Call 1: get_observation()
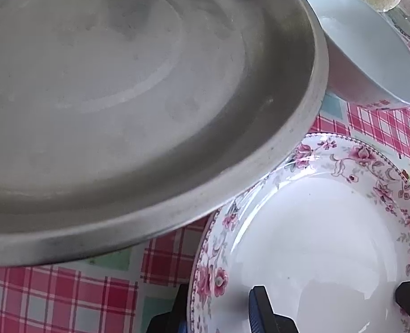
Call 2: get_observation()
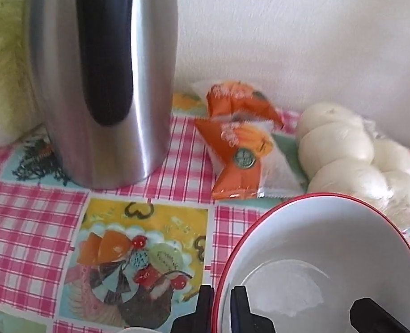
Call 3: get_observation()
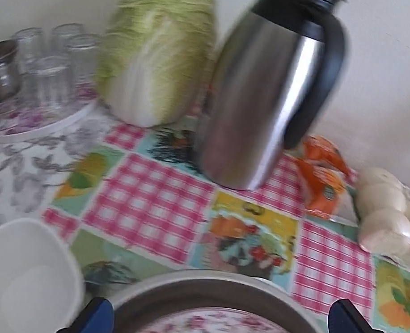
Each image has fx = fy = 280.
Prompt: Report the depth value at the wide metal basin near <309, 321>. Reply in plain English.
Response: About 7.6 inches.

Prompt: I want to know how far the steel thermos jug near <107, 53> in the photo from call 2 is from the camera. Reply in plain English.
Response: 4.4 inches from the camera.

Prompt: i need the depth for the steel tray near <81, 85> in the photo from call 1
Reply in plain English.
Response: I'd estimate 4.4 inches.

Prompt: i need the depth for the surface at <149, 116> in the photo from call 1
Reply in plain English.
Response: Close to 4.5 inches.

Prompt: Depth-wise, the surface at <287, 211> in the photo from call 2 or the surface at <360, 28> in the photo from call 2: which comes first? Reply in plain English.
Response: Looks like the surface at <287, 211> in the photo from call 2.

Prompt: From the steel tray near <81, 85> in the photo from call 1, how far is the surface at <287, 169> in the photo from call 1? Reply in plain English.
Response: The distance is about 4.3 inches.

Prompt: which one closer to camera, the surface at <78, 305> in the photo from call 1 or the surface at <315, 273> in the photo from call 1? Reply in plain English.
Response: The surface at <78, 305> in the photo from call 1 is in front.

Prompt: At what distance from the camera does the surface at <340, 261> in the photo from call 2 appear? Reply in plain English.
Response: Approximately 5.3 inches.

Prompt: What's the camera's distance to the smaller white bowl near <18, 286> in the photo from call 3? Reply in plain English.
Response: That's 8.1 inches.

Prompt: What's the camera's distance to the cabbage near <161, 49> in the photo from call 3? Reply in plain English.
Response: 11.2 inches or so.

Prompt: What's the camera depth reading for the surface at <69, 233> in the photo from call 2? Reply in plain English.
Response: Estimated at 8.6 inches.

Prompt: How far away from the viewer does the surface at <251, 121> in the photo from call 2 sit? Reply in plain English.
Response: Estimated at 11.4 inches.

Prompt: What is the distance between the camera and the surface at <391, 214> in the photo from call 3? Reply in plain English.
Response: 11.9 inches or so.

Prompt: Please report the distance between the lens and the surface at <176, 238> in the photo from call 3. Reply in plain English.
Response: Close to 11.3 inches.

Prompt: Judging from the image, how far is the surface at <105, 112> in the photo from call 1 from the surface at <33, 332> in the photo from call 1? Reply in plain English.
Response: Roughly 4.1 inches.

